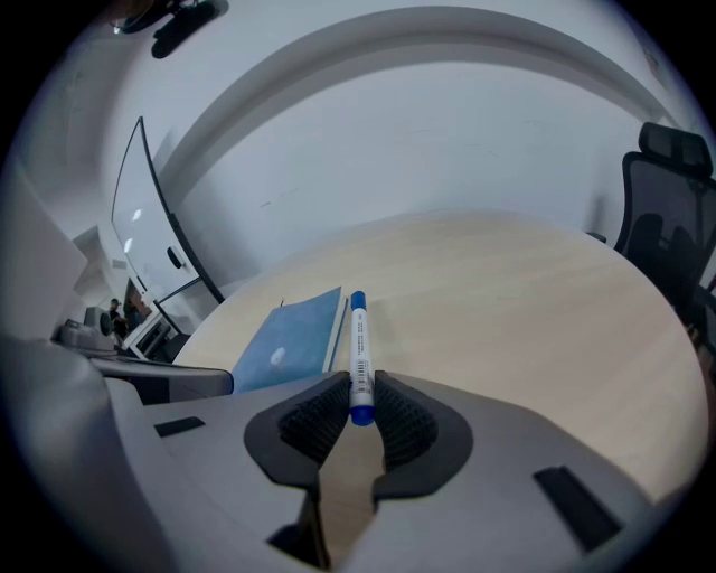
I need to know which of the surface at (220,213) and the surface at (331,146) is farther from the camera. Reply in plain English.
Between the surface at (220,213) and the surface at (331,146), the one lying at greater depth is the surface at (220,213).
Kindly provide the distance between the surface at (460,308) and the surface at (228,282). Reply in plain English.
Between the surface at (460,308) and the surface at (228,282), the distance is 1416 mm.
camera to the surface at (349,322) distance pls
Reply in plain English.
The surface at (349,322) sits 215 mm from the camera.
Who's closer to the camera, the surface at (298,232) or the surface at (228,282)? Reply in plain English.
Between the surface at (298,232) and the surface at (228,282), the one closer to the camera is the surface at (298,232).
